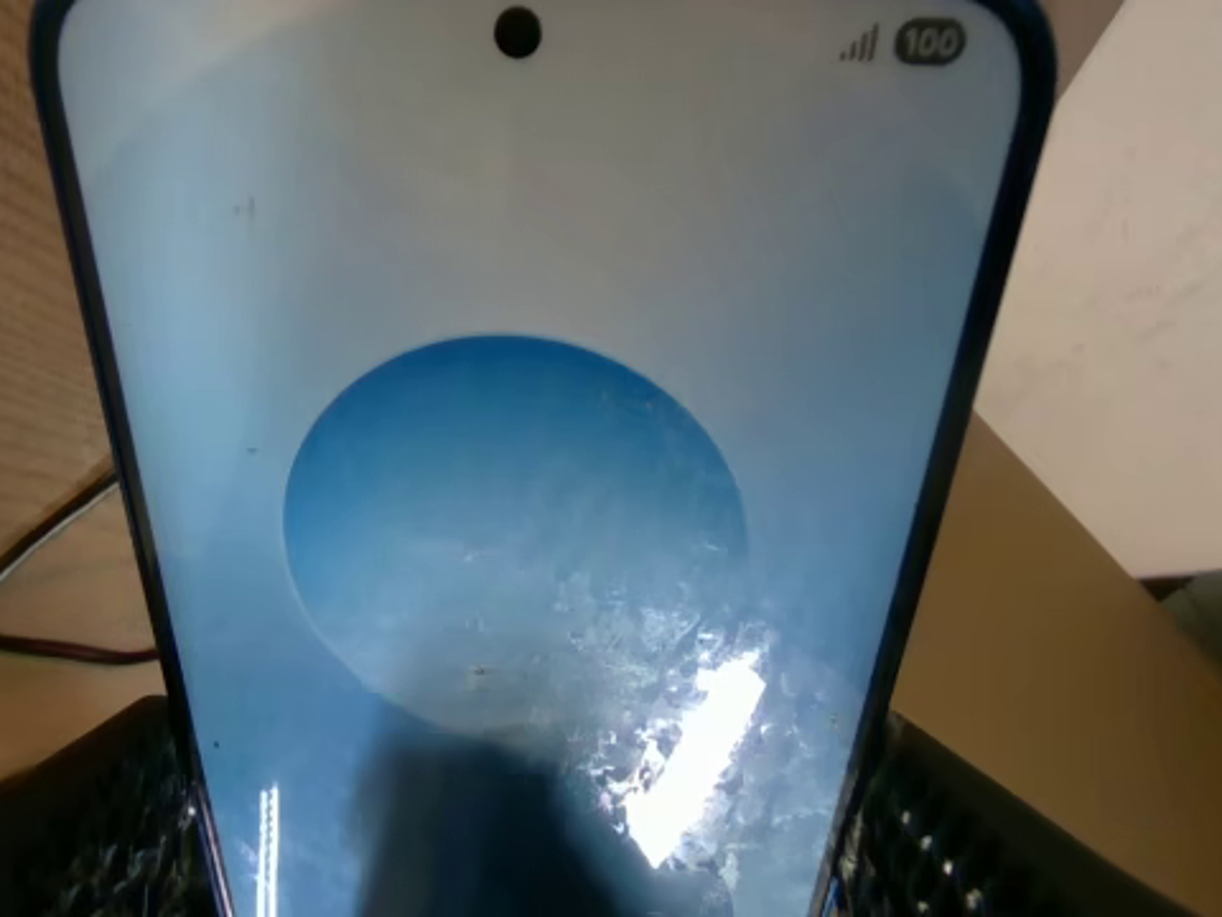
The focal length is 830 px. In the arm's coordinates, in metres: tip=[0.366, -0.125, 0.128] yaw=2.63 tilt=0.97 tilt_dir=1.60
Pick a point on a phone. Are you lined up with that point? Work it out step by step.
Phone: pixel (538, 266)
Spot straight below the gripper: (14, 20)
Offset right in the picture ≈ 0.022 m
Offset up in the picture ≈ 0.046 m, after correcting for the viewing angle (in raw pixels, the point is below the landing spot)
Picture right, in the arm's axes = (cos(yaw), sin(yaw)) = (cos(2.63), sin(2.63)) = (-0.872, 0.490)
Picture up, in the arm's axes = (-sin(yaw), cos(yaw)) = (-0.490, -0.872)
Move = offset right · picture right + offset up · picture up = 0.022 · (-0.872, 0.490) + 0.046 · (-0.490, -0.872) = (-0.042, -0.029) m
Target = tip + move = (0.366, -0.125) + (-0.042, -0.029) = (0.324, -0.154) m
Distance to move = √((-0.042)² + (-0.029)²) = 0.051 m
Lined up (within 0.02 m)? 0.051 ≥ 0.02, so no
